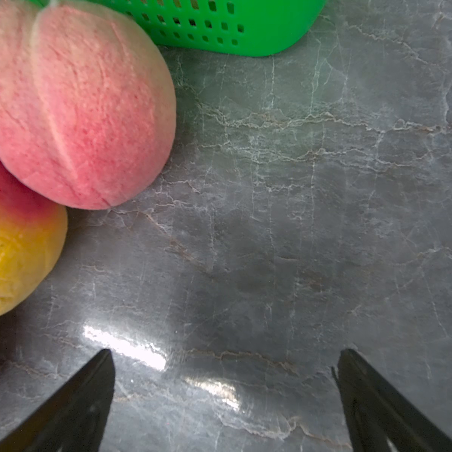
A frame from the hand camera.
**Question:** Calculate the tool-frame translation, excluding approach, that aligns the gripper with the basket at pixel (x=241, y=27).
a) right by 0.01 metres / down by 0.11 metres
b) right by 0.01 metres / up by 0.11 metres
**Answer:** b

**Question:** Depth of the basket from the viewer?
a) 0.37 metres
b) 0.07 metres
c) 0.12 metres
d) 0.21 metres
**Answer:** c

